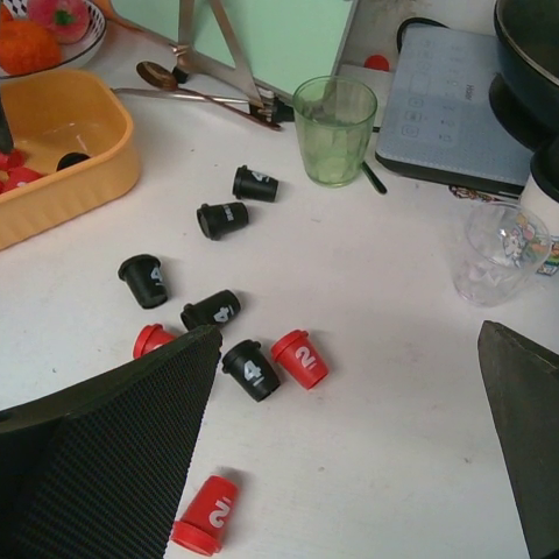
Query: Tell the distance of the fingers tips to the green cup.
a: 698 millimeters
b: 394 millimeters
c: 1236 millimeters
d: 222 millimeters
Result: b
